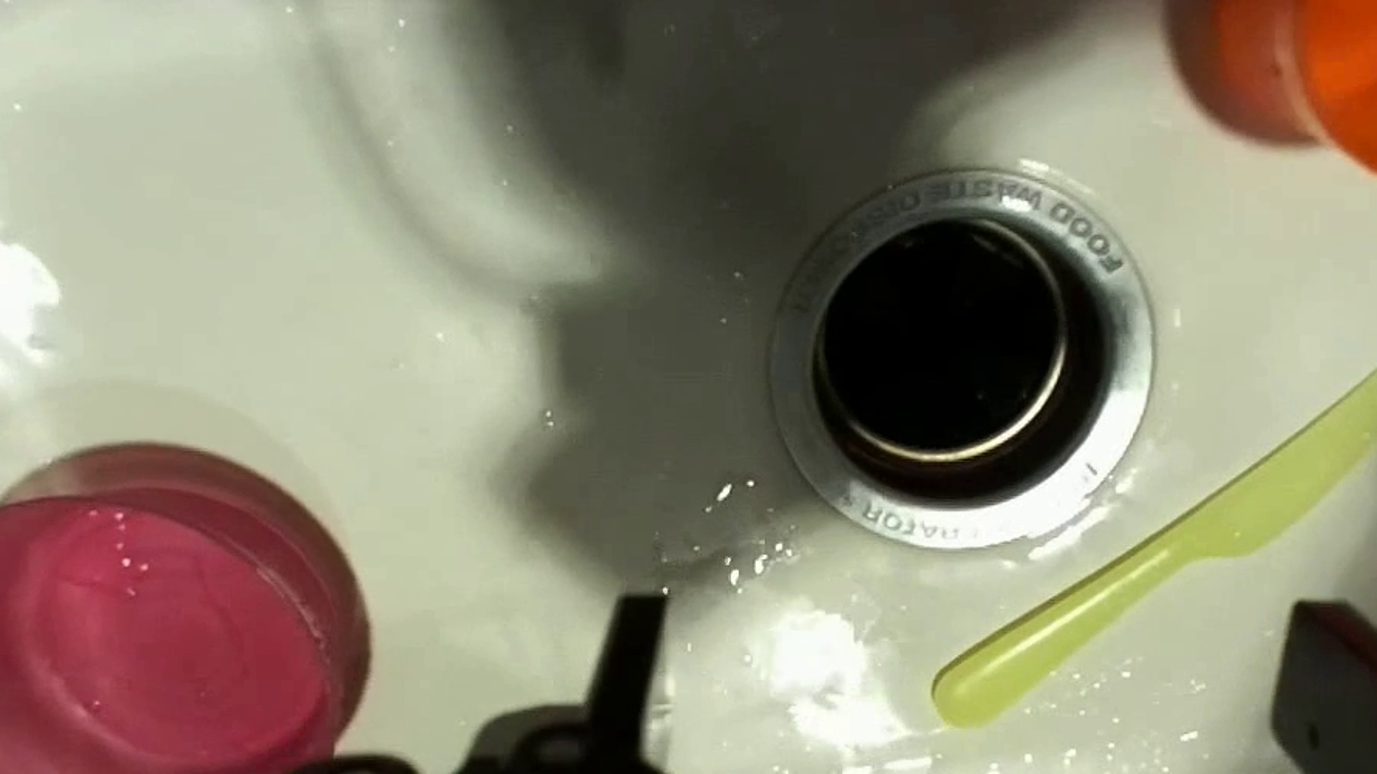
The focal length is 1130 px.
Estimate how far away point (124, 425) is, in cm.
33.0
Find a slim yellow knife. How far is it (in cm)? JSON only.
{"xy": [1241, 516], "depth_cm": 34.9}
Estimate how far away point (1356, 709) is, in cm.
14.0
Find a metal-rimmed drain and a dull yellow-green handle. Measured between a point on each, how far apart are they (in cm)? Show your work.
Metal-rimmed drain: at (960, 343), depth ≈ 33.9 cm
Dull yellow-green handle: at (1008, 663), depth ≈ 36.5 cm
Gap across the image ≈ 10.1 cm
Depth gap = 36.5 - 33.9 = 2.6 cm
Straight-line distance = √(gap across the image² + depth gap²) = √(10.1² + 2.6²) = 10.4 cm
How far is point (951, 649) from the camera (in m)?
0.366
